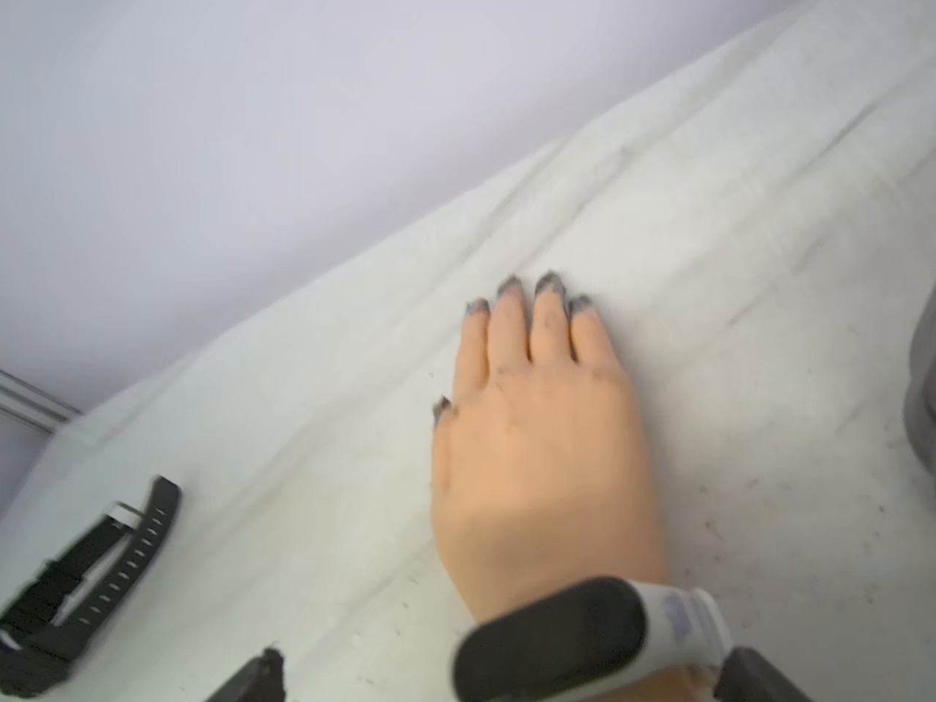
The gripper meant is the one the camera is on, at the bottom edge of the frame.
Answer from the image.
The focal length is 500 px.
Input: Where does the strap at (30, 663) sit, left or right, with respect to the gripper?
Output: left
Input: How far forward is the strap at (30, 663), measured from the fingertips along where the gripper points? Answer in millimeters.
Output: 119 mm
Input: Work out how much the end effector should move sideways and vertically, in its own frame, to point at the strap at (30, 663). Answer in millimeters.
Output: 259 mm to the left, 157 mm down
